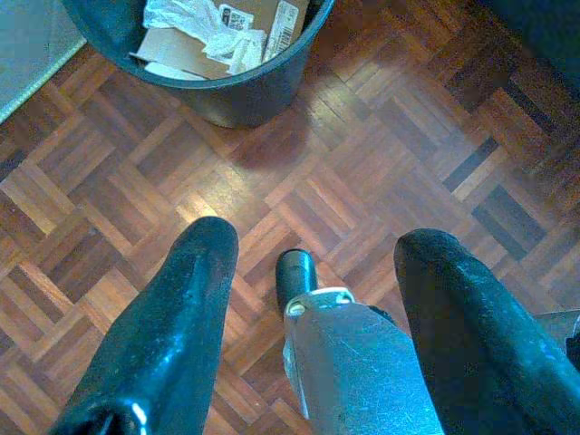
Question: How far do you reckon the surface at (162,234) is from the surface at (78,271)? Answer in a sentence.
Answer: It's about 6.3 in.

Question: Could you estimate how far the surface at (181,199) is from the camera? Answer in a sentence.
Answer: The surface at (181,199) sits about 25.5 in away.

Question: How far away from the viewer does the surface at (423,61) sit? Tell me briefly.
Answer: Depth: 25.6 in.

Question: Please compute the straight-line distance between the surface at (50,166) and the surface at (53,383). Tell me briefly.
Answer: Estimated: 15.0 in.

Question: Find the distance between the surface at (162,234) and the camera. Tell me briefly.
Answer: 25.4 in.

Question: How much distance separates the camera from the surface at (50,166)? Tell me briefly.
Answer: Depth: 25.4 in.

Question: is the surface at (53,383) closer than 50 in to the camera
Answer: Yes.

Question: I'm wondering how far the surface at (484,251) is from the surface at (423,61). Tell me briefly.
Answer: Roughly 14.0 in in a straight line.

